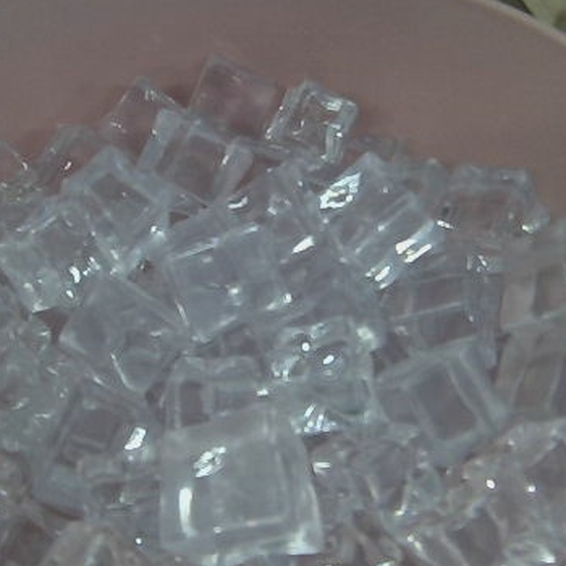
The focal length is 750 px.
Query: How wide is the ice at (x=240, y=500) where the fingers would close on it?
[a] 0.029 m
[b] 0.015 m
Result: [a]
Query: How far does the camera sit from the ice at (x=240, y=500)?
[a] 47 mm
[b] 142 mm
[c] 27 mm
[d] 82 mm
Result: [b]
